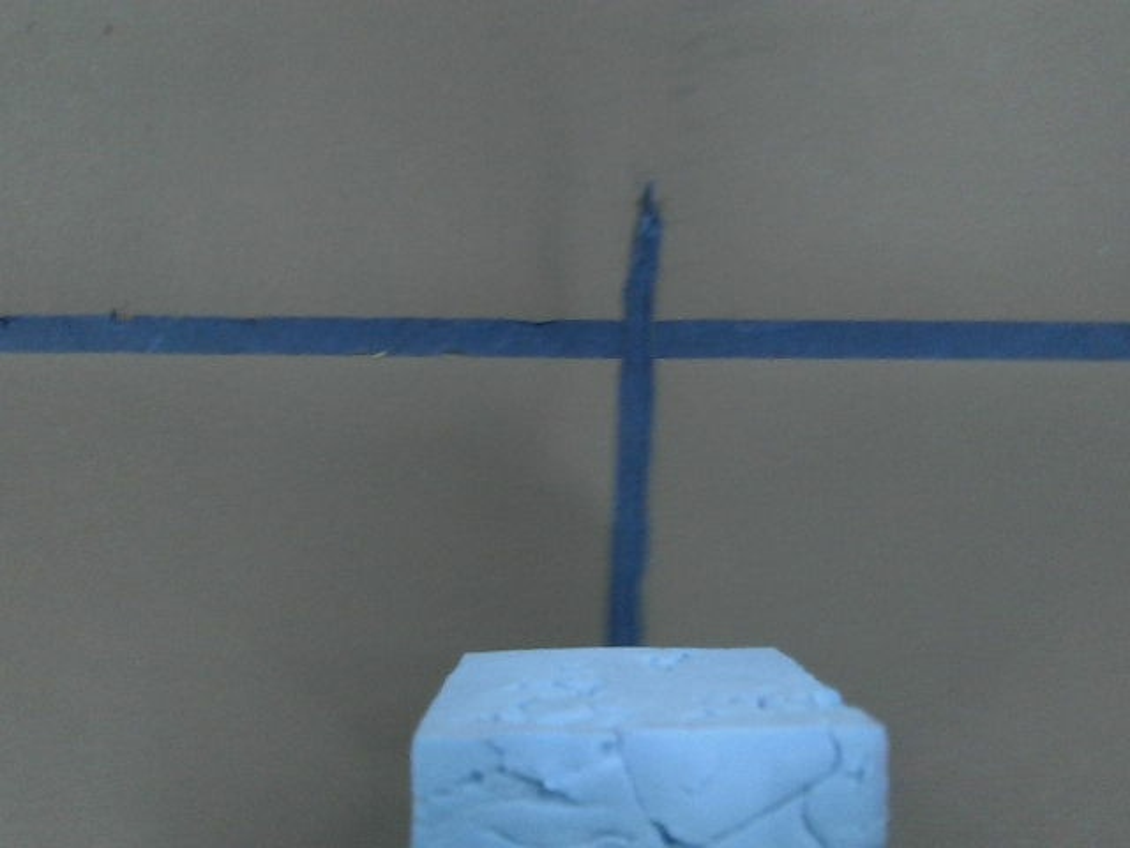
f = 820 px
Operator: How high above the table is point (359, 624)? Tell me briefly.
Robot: Its height is 0.0 cm.
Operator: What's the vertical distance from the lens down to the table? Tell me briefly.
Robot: The camera is at 21.2 cm.
